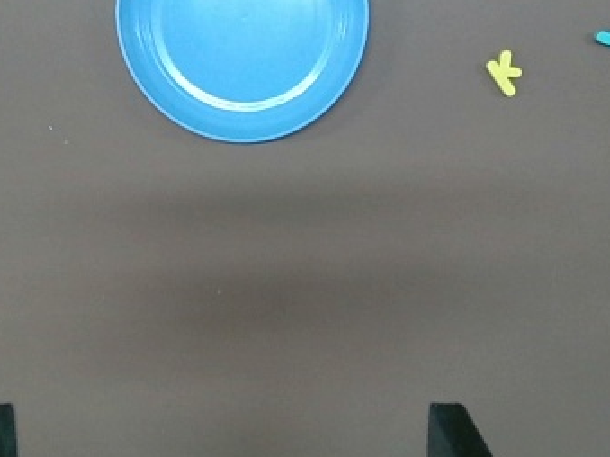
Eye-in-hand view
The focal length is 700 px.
Measured at the fingertips, my distance to the blue plate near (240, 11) is 434 millimeters.
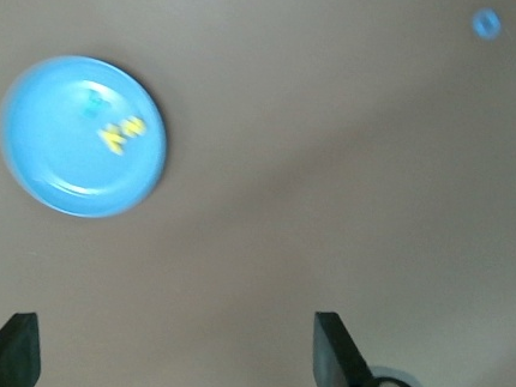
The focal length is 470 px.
Measured at the fingertips, my distance to the blue plate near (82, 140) is 443 millimeters.
